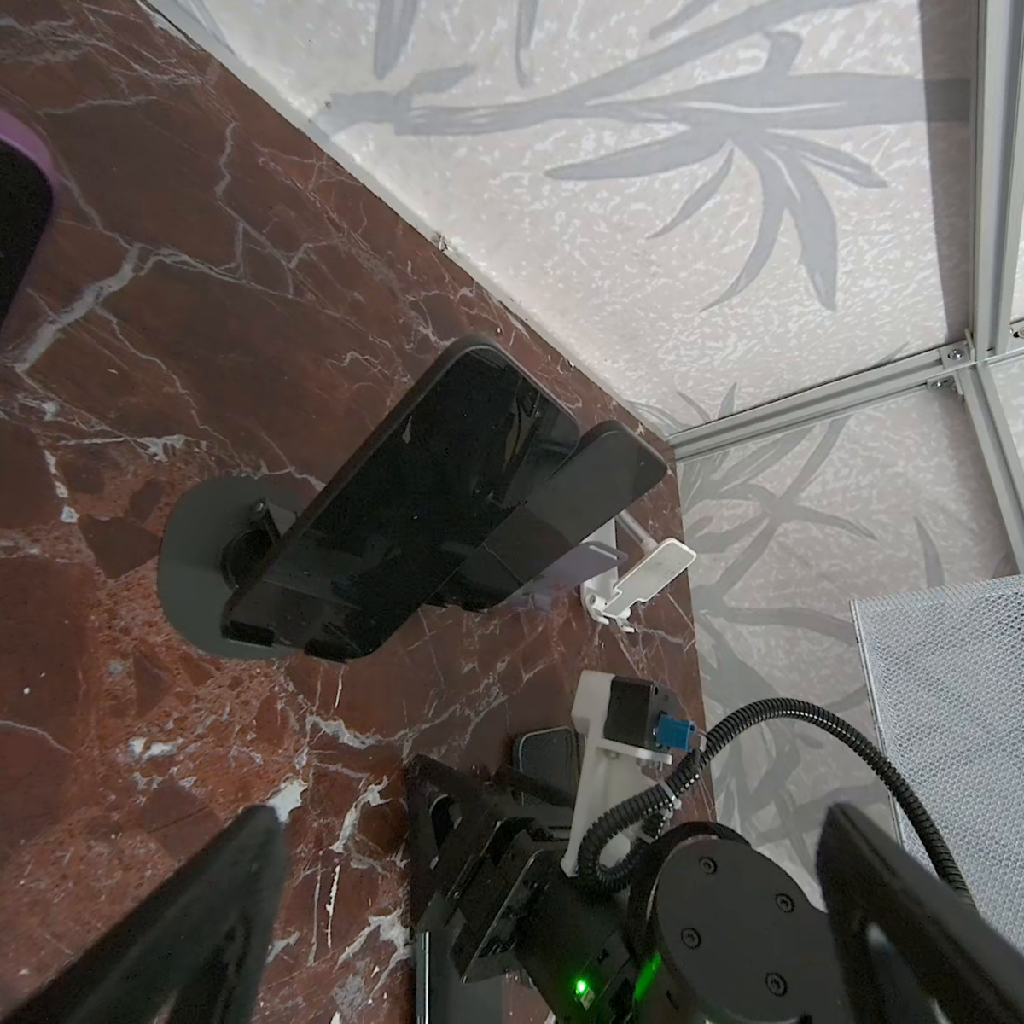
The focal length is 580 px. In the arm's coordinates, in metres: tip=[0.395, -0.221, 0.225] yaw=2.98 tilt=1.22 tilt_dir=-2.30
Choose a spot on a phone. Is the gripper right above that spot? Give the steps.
Phone: pixel (478, 435)
Where the gripper would land: (45, 827)
Error right in the picture ≈ 0.046 m
Error up in the picture ≈ 0.120 m
Picture right, in the arm's axes = (cos(yaw), sin(yaw)) = (cos(2.98), sin(2.98)) = (-0.987, 0.161)
Picture up, in the arm's axes = (-sin(yaw), cos(yaw)) = (-0.161, -0.987)
Move = error right × picture right + error up × picture up = 0.046 × (-0.987, 0.161) + 0.120 × (-0.161, -0.987) = (-0.065, -0.111) m
Target = tip + move = (0.395, -0.221) + (-0.065, -0.111) = (0.330, -0.332) m
Distance to move = √((-0.065)² + (-0.111)²) = 0.129 m
Lined up (within 0.02 m)? 0.129 ≥ 0.02, so no
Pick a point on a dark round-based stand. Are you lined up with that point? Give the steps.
Dark round-based stand: pixel (210, 517)
Where the gripper would land: (45, 827)
Error right in the picture ≈ 0.026 m
Error up in the picture ≈ 0.121 m
Picture right, in the arm's axes = (cos(yaw), sin(yaw)) = (cos(2.98), sin(2.98)) = (-0.987, 0.161)
Picture up, in the arm's axes = (-sin(yaw), cos(yaw)) = (-0.161, -0.987)
Move = error right × picture right + error up × picture up = 0.026 × (-0.987, 0.161) + 0.121 × (-0.161, -0.987) = (-0.045, -0.115) m
Target = tip + move = (0.395, -0.221) + (-0.045, -0.115) = (0.350, -0.336) m
Distance to move = √((-0.045)² + (-0.115)²) = 0.123 m
Lined up (within 0.02 m)? 0.123 ≥ 0.02, so no
